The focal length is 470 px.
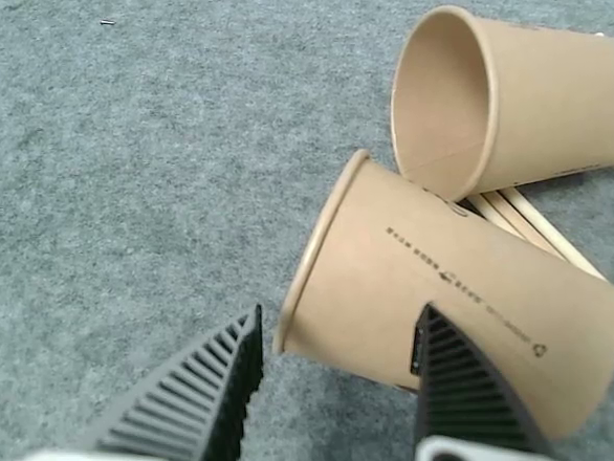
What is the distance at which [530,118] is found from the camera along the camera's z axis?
15.9 cm

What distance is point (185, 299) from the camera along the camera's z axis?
0.618 ft

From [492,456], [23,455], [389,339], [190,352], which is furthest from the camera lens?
[23,455]

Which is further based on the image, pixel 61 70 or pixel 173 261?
pixel 61 70

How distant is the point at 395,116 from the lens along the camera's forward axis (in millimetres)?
210

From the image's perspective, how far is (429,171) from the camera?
0.666 feet

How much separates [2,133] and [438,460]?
0.837 feet

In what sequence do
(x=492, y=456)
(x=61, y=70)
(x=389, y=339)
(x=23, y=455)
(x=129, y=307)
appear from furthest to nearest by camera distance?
(x=61, y=70)
(x=129, y=307)
(x=23, y=455)
(x=389, y=339)
(x=492, y=456)

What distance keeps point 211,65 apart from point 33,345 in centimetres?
16.6

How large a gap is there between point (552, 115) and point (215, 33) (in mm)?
193

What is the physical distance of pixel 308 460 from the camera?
0.513 ft

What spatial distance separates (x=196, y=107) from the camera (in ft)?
0.80

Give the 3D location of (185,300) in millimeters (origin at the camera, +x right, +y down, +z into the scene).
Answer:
(-48, 28, 188)

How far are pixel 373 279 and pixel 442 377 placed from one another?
0.04m

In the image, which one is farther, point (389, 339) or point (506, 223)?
point (506, 223)

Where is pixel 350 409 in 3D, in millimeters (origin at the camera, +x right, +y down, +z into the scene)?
(15, 62, 164)

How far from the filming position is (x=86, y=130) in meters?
0.24

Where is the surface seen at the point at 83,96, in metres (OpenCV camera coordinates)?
(-0.119, -0.071, 0.252)

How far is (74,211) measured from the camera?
0.698 ft

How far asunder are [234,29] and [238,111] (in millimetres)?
67

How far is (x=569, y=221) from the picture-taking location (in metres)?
0.20

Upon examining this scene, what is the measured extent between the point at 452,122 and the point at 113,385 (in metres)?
0.17

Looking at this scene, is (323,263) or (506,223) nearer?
(323,263)
